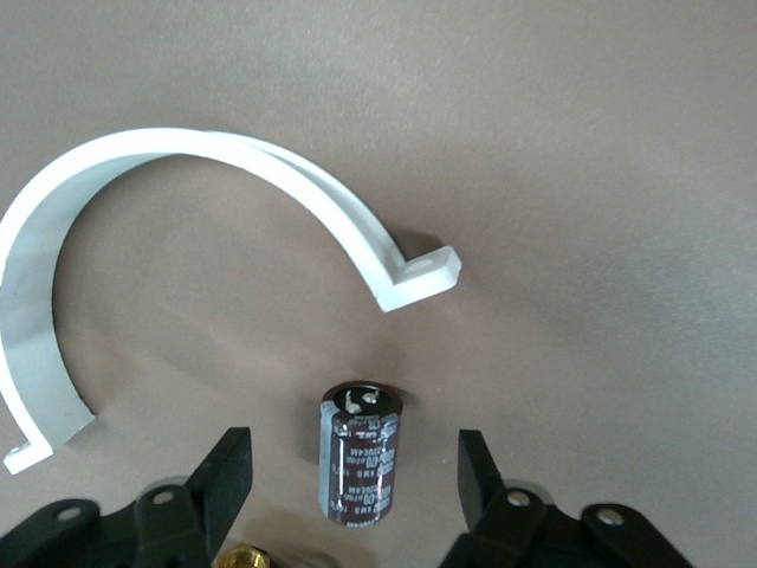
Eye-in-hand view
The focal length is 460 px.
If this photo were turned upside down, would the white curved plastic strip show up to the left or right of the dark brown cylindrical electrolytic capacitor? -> right
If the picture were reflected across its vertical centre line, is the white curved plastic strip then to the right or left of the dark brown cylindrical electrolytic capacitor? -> right
